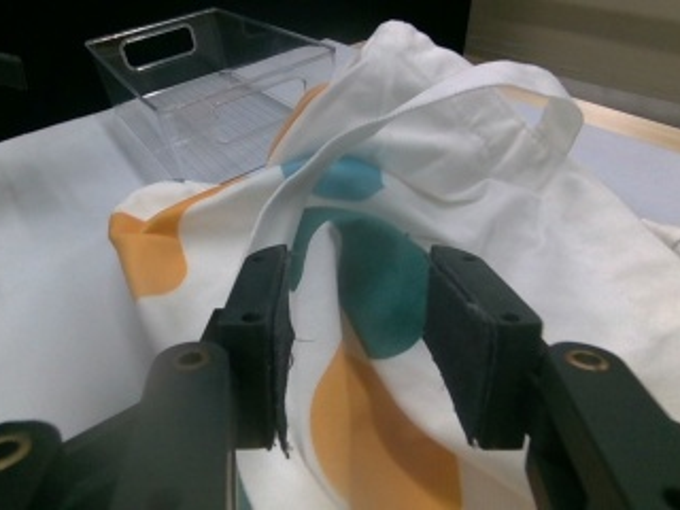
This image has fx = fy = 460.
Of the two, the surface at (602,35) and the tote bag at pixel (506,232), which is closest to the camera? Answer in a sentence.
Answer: Between the surface at (602,35) and the tote bag at pixel (506,232), the one more in the foreground is the tote bag at pixel (506,232).
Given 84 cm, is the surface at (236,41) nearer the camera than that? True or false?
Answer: True
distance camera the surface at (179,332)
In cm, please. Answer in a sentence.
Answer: The surface at (179,332) appears at a camera distance of 18.4 cm.
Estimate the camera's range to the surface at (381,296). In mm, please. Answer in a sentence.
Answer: Relative to the camera, the surface at (381,296) sits at a depth of 179 mm.
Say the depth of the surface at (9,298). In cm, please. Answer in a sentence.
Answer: The distance from the camera to the surface at (9,298) is 29.6 cm.
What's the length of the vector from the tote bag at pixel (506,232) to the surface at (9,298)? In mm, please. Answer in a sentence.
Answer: A string stretched from the tote bag at pixel (506,232) to the surface at (9,298) would measure 312 mm.
